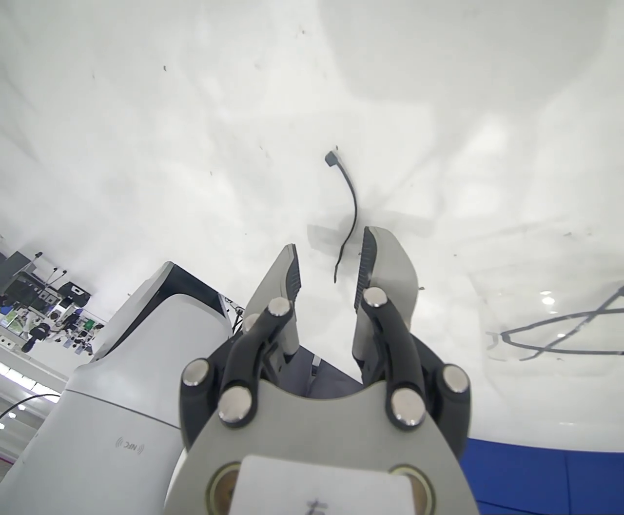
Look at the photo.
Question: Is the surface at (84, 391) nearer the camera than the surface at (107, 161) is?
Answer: no

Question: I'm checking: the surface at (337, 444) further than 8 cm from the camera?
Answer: no

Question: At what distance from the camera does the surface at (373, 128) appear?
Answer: 8.3 cm

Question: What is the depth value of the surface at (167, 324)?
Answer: 39.1 cm

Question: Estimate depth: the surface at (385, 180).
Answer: 9.7 cm

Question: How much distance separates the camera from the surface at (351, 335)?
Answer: 22.5 cm

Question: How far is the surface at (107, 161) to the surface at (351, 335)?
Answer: 23.8 cm

